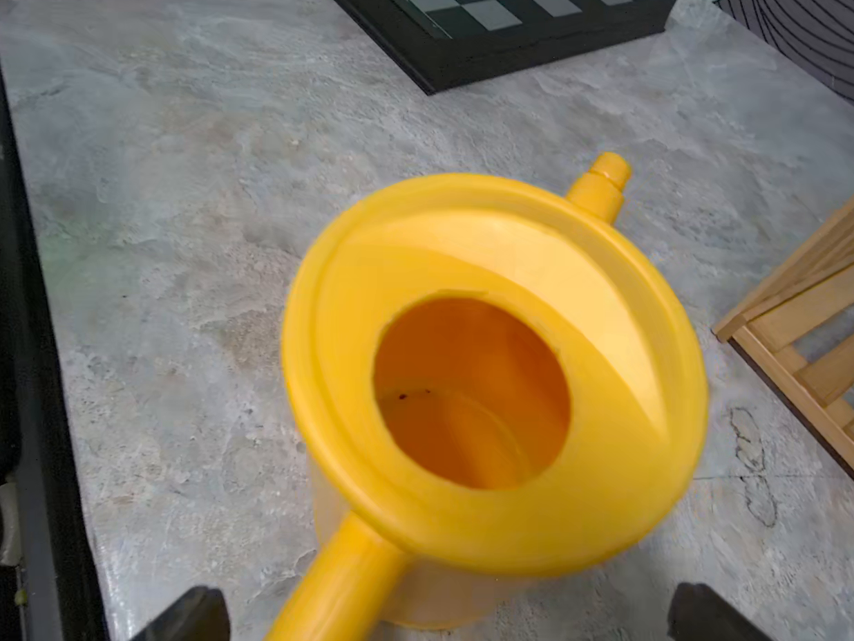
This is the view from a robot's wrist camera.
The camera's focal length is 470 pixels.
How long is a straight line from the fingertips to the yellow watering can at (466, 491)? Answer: About 1.1 in.
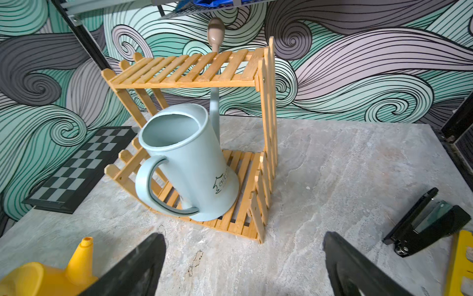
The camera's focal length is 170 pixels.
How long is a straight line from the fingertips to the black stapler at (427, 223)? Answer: About 16.0 in.
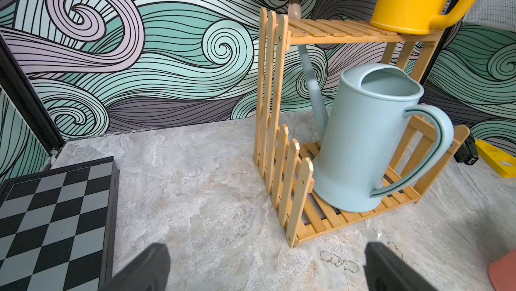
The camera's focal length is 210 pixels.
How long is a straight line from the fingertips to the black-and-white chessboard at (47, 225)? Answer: About 14.9 in.
